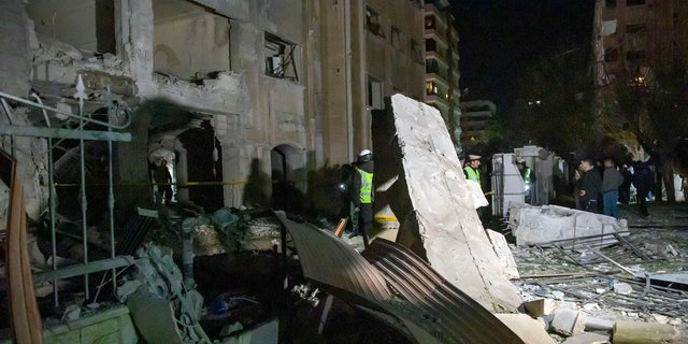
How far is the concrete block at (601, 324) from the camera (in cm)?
485.4
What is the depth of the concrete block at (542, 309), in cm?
516.0
